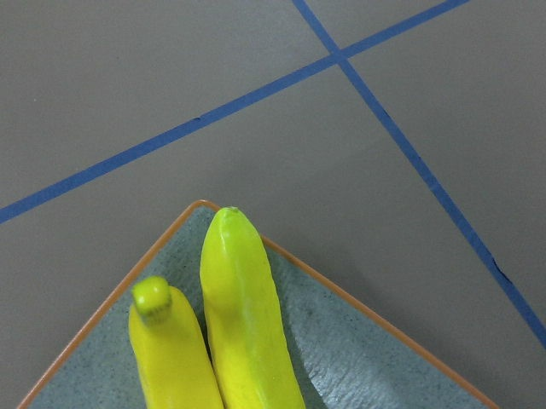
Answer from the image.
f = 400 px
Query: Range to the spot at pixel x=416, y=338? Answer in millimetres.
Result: It's 281 mm away.
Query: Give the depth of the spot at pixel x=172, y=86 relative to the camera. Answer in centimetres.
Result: Around 32 cm.
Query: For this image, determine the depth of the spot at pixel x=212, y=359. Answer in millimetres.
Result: The spot at pixel x=212, y=359 sits about 201 mm away.
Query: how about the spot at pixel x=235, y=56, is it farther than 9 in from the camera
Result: Yes
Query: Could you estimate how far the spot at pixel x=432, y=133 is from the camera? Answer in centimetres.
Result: I'd say 33 cm.
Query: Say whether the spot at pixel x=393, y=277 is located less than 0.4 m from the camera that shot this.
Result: Yes
